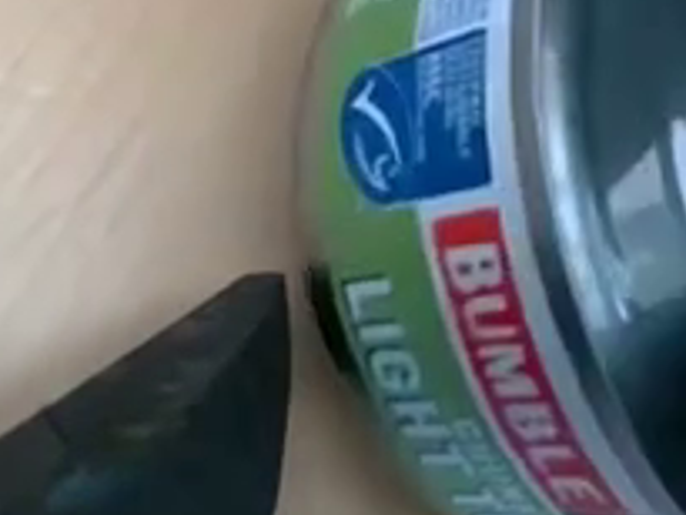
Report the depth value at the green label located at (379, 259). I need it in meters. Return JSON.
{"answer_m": 0.100}

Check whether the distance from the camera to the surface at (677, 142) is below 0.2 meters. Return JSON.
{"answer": true}

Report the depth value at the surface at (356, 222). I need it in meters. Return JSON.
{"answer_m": 0.101}

